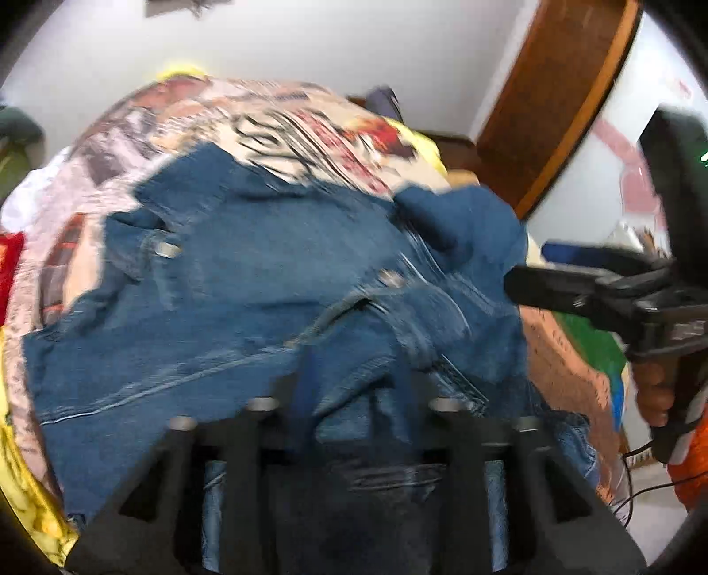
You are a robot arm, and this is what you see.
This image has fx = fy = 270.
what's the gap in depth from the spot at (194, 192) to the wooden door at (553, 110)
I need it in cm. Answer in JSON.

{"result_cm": 90.0}

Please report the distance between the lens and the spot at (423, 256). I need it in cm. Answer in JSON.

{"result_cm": 28.5}

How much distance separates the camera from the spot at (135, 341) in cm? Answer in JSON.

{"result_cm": 18.3}

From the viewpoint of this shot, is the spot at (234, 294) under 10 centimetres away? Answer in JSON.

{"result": false}

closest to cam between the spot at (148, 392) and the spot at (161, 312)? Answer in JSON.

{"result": "spot at (148, 392)"}

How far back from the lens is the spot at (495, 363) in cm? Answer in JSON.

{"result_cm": 18.8}

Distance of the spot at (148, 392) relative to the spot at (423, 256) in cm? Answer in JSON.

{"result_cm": 29.8}

